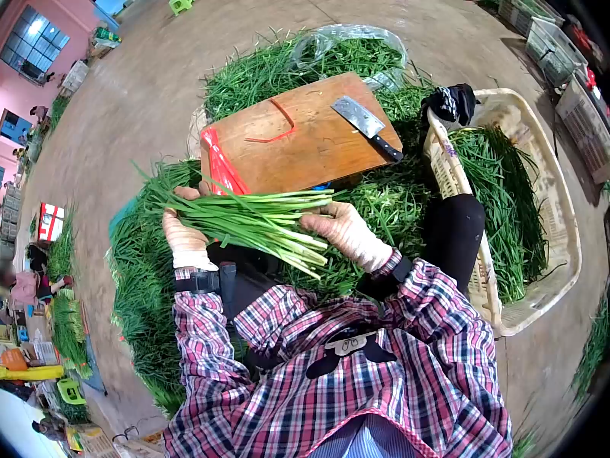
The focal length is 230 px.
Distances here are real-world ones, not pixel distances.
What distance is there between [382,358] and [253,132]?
681 millimetres

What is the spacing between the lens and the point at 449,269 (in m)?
0.36

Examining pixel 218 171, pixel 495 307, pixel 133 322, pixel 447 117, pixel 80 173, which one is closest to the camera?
pixel 495 307

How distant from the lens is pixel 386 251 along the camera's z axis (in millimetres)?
326

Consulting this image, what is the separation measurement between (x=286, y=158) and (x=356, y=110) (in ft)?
0.83

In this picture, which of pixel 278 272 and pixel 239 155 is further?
pixel 278 272

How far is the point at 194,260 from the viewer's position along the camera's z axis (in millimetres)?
339

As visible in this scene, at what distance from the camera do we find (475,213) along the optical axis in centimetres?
35.1

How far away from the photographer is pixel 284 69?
0.88 metres

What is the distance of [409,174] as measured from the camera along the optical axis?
2.463 feet

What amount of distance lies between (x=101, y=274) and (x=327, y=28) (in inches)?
74.90

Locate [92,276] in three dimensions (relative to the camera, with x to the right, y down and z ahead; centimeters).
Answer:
(-147.3, 36.8, 110.3)

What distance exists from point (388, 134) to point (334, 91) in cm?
23.2

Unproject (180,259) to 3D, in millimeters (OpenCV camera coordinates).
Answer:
(-201, 53, 340)

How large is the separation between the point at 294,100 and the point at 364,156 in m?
0.30

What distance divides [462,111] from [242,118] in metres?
0.70

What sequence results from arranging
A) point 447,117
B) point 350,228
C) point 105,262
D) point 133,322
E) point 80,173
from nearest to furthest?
point 350,228, point 447,117, point 133,322, point 105,262, point 80,173

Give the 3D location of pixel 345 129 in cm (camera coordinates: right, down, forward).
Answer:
(12.0, -28.0, 61.8)

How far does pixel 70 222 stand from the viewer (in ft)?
4.10

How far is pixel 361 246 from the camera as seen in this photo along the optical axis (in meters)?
0.33

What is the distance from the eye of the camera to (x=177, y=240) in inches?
13.26

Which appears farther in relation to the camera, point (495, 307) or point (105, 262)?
point (105, 262)

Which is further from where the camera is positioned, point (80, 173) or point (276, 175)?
point (80, 173)
